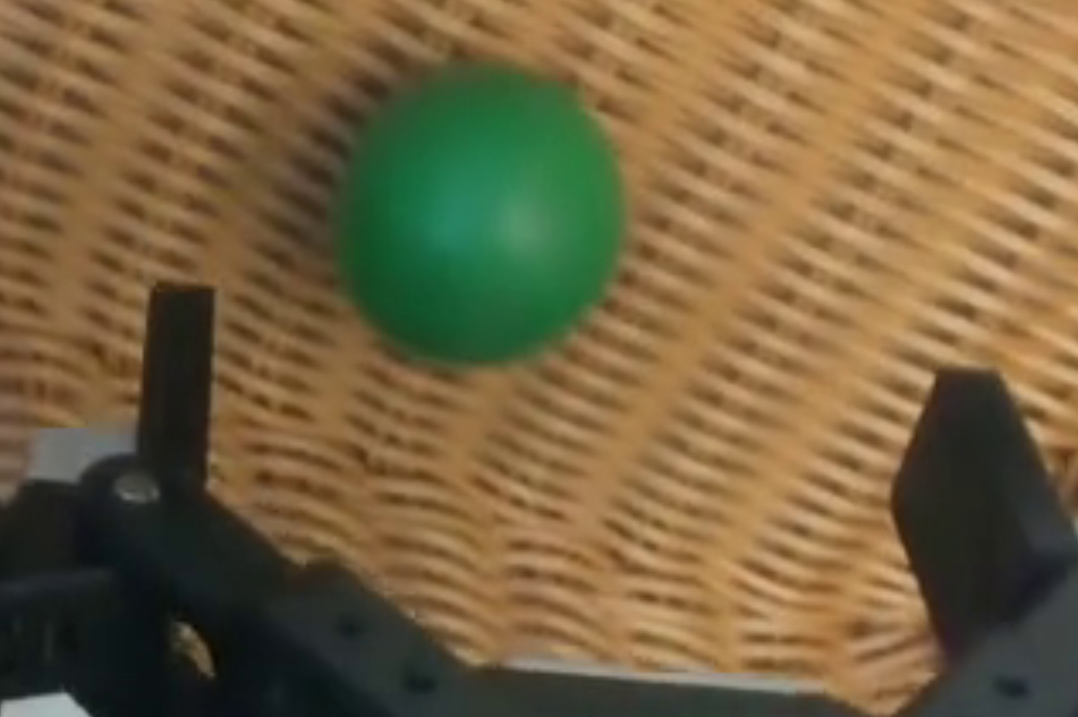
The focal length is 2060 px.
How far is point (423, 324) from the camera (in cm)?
31.3
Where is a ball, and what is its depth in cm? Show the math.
Pixel: (481, 215)
Edges: (481, 62), (481, 365)
Apparent size = 365 - 62 = 303 px
Real size: about 4.5 cm
Distance from the camera = focal length * real size / apparent size = 2060 * 4.5 / 303 = 30.6 cm
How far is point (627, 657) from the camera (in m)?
0.371
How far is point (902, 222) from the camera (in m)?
0.333
